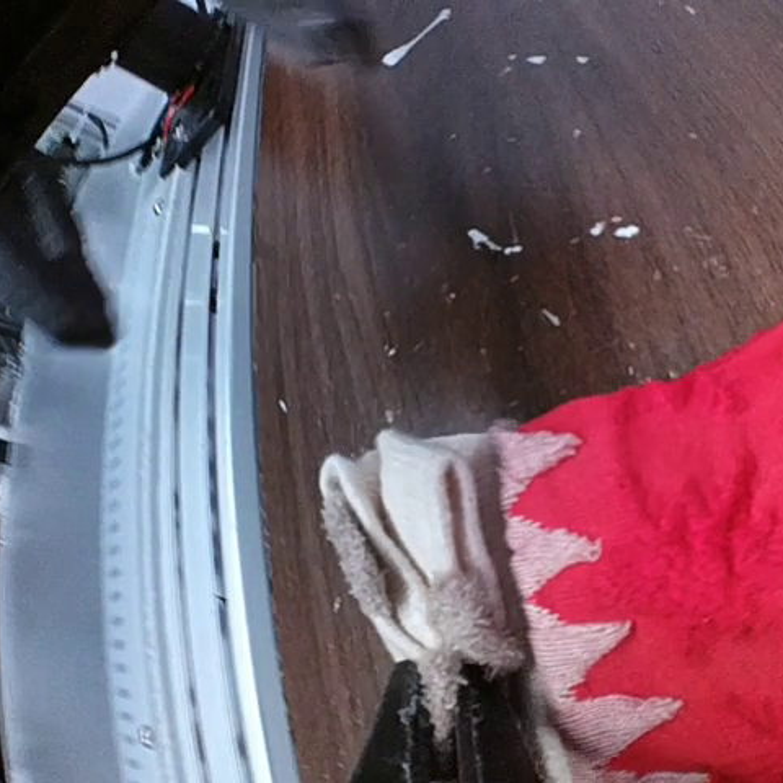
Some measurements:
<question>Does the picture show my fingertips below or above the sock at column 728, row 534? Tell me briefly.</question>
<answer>In the picture, the fingertips are below the sock at column 728, row 534.</answer>
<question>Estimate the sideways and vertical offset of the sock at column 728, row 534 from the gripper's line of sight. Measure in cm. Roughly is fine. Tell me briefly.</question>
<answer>Just 4 centimeters right and 4 centimeters up.</answer>
